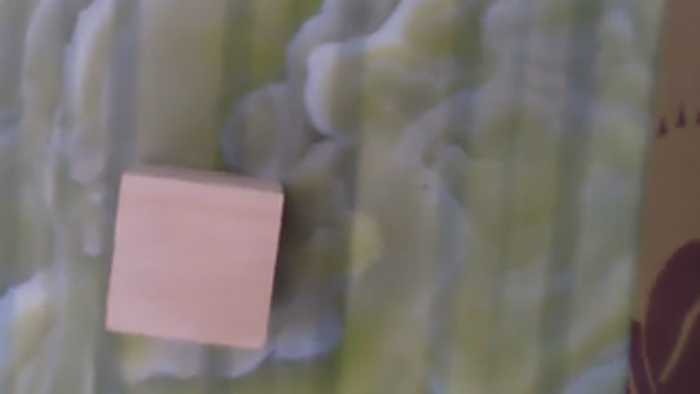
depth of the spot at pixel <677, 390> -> 30.9 cm
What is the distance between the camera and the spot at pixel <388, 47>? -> 33.5 cm
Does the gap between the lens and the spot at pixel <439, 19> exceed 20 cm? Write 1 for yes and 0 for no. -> 1
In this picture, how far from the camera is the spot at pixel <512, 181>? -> 34.4 cm
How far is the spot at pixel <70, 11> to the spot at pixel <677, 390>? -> 23.5 cm
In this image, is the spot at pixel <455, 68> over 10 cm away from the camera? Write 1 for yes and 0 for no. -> 1
